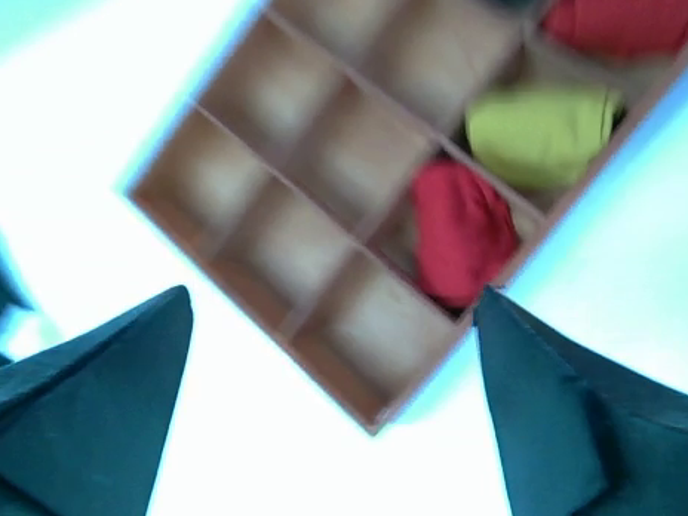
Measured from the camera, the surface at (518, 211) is 368 mm away.
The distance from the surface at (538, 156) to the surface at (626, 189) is 68 mm.
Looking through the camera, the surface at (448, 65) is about 402 mm away.
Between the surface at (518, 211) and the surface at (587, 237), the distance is 52 mm.
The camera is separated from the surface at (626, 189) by 370 mm.
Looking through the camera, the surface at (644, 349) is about 363 mm away.
